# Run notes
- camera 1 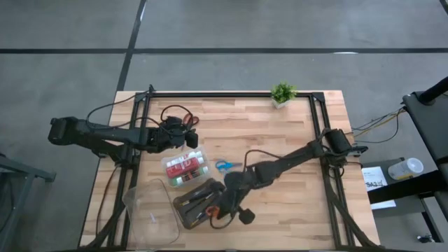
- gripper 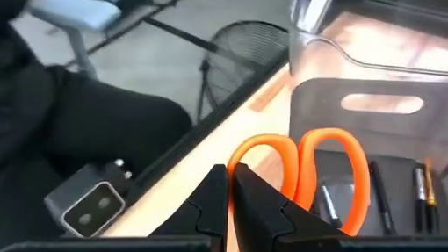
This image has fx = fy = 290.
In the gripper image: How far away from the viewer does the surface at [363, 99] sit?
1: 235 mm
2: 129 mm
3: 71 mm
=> 1
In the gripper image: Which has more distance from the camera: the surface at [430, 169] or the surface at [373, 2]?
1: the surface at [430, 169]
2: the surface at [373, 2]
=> 2
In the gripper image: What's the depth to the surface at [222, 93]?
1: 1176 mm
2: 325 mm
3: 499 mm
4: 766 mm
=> 1
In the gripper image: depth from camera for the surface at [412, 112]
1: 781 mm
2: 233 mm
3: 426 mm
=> 2
